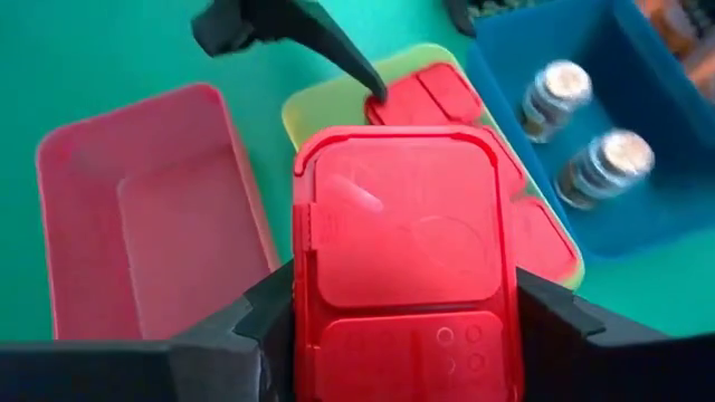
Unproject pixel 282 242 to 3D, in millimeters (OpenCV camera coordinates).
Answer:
(-63, 31, 282)

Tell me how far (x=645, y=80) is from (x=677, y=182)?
3.11 inches

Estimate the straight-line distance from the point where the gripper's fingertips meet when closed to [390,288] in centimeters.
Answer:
3.8

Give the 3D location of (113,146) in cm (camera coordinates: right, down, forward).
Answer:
(-18.7, -4.2, 27.0)

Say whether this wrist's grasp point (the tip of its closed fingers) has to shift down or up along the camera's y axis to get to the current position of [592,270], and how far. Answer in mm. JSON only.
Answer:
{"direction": "down", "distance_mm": 32}

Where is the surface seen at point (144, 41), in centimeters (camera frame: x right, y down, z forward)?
(-21.2, -15.6, 35.0)

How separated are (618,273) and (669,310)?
41mm

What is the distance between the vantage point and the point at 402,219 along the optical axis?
0.246 feet

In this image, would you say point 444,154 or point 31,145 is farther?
point 31,145

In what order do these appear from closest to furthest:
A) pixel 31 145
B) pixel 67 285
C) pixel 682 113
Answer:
pixel 67 285 < pixel 682 113 < pixel 31 145

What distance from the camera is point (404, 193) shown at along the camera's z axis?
76mm

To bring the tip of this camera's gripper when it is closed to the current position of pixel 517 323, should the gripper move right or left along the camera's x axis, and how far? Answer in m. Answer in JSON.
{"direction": "right", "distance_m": 0.022}

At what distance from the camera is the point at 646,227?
0.276m

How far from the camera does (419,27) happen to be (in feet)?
1.136

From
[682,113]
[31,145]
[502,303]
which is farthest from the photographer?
[31,145]

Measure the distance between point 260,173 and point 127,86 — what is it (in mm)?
160

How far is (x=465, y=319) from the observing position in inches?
2.82

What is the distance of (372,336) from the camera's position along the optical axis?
0.228ft

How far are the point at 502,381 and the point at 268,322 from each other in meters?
0.046

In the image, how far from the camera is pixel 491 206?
0.077 m

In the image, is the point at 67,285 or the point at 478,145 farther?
the point at 67,285

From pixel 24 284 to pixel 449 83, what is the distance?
1.136 feet

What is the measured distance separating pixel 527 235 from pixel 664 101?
175 mm

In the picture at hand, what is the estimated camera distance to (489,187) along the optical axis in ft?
0.256

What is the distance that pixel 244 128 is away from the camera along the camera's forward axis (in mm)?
315

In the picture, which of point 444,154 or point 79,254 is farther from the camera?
point 79,254

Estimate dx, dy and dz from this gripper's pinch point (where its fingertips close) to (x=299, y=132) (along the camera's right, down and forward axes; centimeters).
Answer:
(-5.4, -6.7, 14.1)
